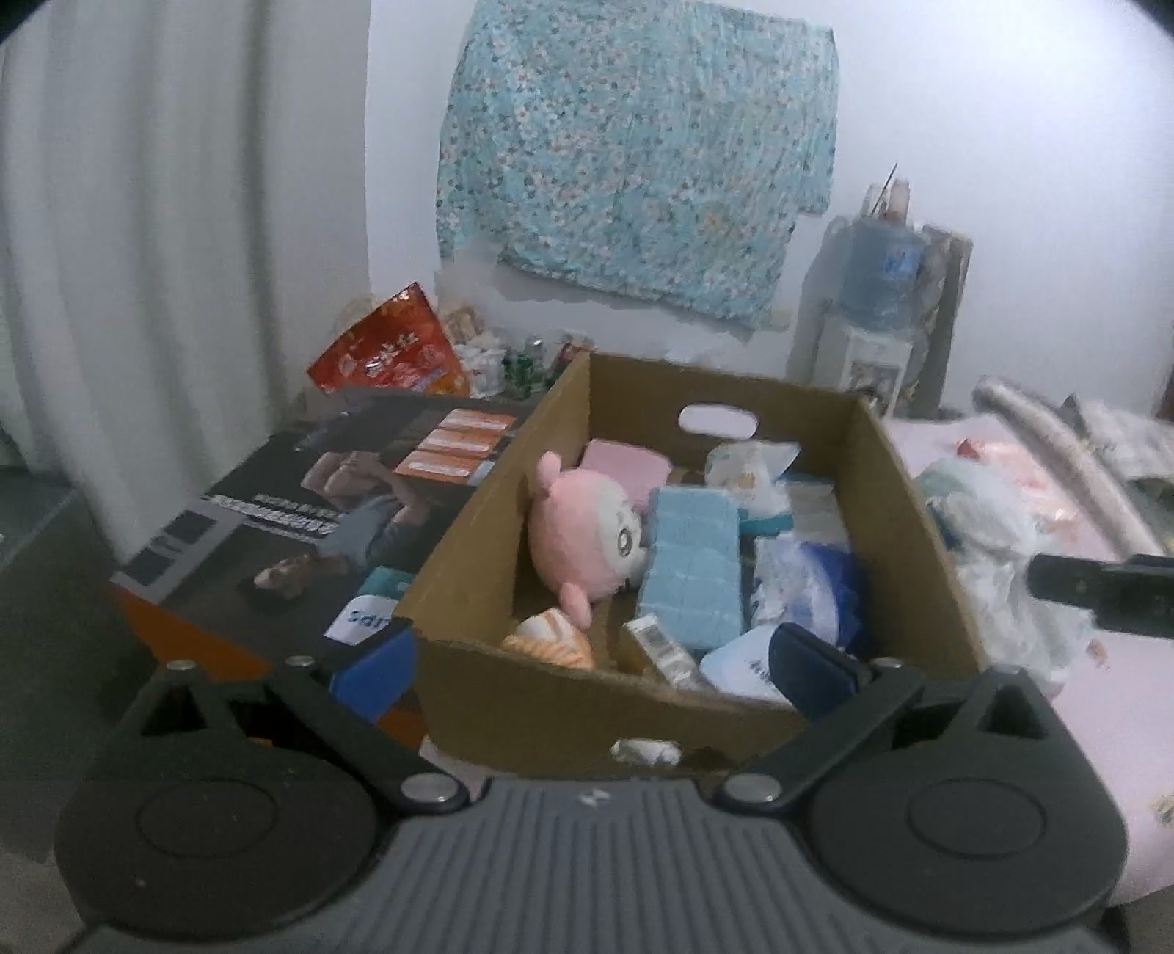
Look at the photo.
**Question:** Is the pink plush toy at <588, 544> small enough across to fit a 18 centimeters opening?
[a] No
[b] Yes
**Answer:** b

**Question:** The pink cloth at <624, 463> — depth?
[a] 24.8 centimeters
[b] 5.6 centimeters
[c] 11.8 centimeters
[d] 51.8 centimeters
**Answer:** d

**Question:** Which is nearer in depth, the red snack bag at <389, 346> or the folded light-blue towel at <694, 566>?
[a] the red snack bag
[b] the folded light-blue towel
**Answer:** b

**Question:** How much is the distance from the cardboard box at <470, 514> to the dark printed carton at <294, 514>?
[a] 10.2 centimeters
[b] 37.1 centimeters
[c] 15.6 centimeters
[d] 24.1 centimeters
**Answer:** b

